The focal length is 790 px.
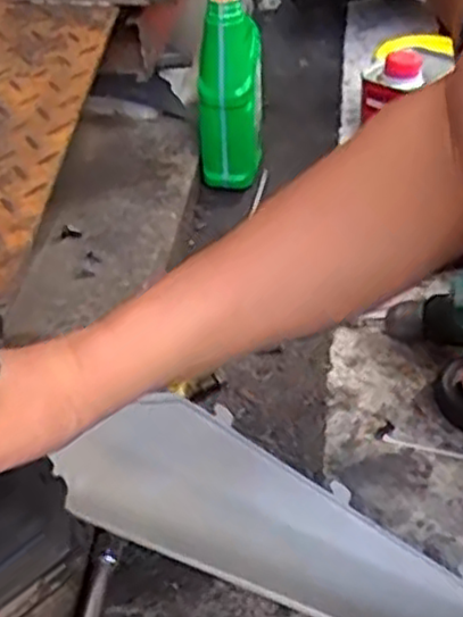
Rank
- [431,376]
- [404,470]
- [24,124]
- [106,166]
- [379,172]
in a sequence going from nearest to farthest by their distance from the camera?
[379,172] < [404,470] < [431,376] < [24,124] < [106,166]

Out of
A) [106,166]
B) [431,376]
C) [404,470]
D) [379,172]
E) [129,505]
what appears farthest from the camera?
[106,166]

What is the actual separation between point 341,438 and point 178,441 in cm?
15.2

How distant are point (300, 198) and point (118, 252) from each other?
1.311 ft

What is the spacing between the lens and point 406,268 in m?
0.41

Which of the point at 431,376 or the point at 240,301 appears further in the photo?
the point at 431,376

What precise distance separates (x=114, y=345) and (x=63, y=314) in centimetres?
34.1

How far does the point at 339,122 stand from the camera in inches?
42.49

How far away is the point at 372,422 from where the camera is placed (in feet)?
2.20

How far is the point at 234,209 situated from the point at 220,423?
39.6 centimetres

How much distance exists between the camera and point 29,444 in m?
0.37

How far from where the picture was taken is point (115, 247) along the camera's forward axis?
79.1 cm

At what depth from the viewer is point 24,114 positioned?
2.665 feet

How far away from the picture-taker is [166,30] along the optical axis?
995mm

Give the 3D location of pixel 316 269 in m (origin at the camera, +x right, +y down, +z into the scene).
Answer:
(0.044, -0.020, 0.408)

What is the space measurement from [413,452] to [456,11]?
0.35 metres

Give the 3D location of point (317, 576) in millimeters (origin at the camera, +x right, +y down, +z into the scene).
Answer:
(60, 183, 557)

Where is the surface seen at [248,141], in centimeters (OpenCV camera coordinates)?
(2.0, -19.6, 91.7)

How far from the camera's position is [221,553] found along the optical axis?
562 millimetres

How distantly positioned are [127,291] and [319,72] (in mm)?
590

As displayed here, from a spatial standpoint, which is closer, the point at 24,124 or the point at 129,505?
the point at 129,505

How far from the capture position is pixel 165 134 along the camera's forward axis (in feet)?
3.17

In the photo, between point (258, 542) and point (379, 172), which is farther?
point (258, 542)
